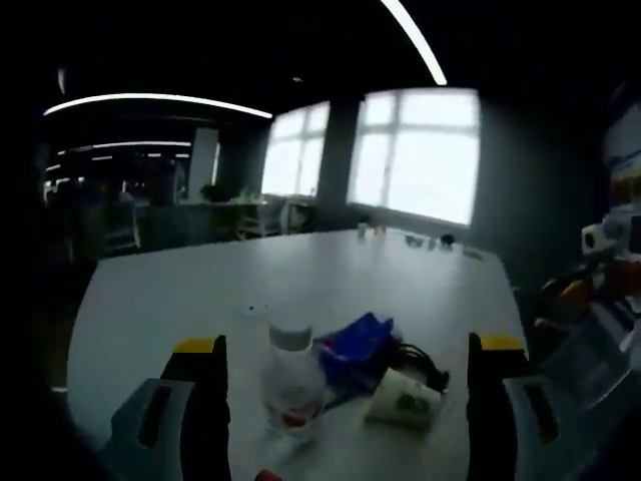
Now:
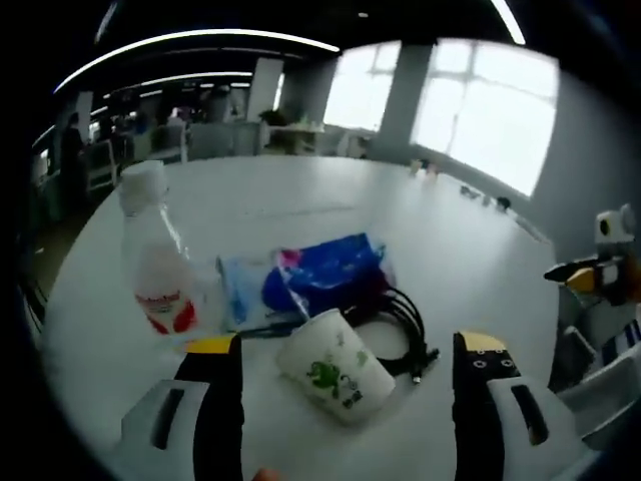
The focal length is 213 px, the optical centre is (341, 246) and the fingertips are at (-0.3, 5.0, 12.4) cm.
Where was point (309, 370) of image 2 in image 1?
[396, 405]
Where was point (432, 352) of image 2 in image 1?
[444, 373]
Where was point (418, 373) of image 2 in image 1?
[443, 387]
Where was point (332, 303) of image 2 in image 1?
[373, 367]
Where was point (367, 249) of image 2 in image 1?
[377, 323]
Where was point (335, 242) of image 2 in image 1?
[353, 324]
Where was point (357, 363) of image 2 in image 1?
[418, 390]
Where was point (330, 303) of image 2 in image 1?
[372, 368]
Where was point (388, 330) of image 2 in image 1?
[410, 371]
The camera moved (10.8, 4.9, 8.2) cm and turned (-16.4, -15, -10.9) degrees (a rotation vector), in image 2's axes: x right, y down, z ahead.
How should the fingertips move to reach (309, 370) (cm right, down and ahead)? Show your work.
Match in image 1: (396, 405)
Lens distortion: too large to triangulate
Depth by eye ≈ 13.3 cm
Right of the camera ≈ -2.3 cm
Down from the camera ≈ 8.8 cm
From the fingertips = (right, down, depth) - fingertips = (-2.3, 8.8, 13.3) - (-0.3, 5.0, 12.4) = (-2.0, 3.8, 0.9) cm
Between the fingers? no
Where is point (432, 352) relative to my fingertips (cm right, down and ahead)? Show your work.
Match in image 1: (444, 373)
Lens distortion: too large to triangulate
Depth by eye ≈ 20.5 cm
Right of the camera ≈ 10.2 cm
Down from the camera ≈ 11.9 cm
From the fingertips = (right, down, depth) - fingertips = (10.2, 11.9, 20.5) - (-0.3, 5.0, 12.4) = (10.5, 6.9, 8.1) cm
Between the fingers? no
